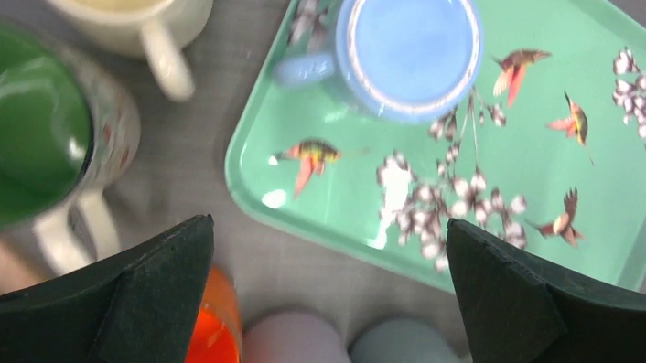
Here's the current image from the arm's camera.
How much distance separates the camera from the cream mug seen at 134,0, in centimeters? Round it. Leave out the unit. 22
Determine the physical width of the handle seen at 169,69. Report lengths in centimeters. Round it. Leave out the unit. 2
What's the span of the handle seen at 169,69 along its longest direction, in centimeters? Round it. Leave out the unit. 5
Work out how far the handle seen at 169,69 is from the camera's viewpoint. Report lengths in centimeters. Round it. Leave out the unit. 23
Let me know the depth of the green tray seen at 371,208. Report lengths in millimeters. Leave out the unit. 346
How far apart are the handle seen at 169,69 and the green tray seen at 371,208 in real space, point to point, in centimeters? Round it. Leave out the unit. 20
